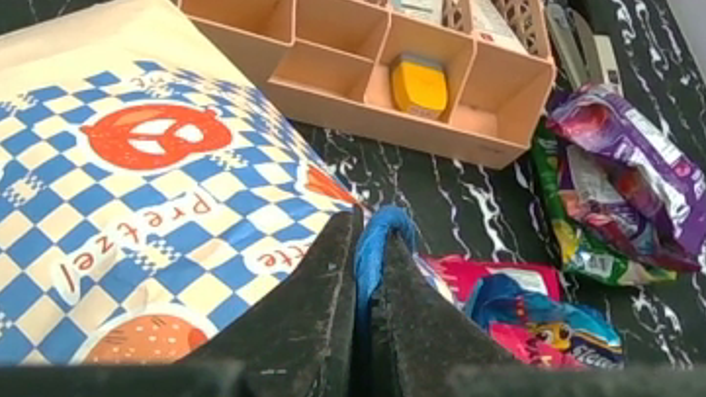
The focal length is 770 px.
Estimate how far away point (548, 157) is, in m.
0.695
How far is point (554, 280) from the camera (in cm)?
62.7
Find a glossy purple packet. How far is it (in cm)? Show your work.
Pixel: (646, 167)
Opposite edges: (585, 88), (697, 258)
Apparent span = √((697 - 585)² + (258 - 88)²) = 204 px
Actual span ≈ 17.1 cm
Depth = focal length · actual span / apparent span = 770 · 17.1 / 204 = 64.5 cm
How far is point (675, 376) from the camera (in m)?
0.033
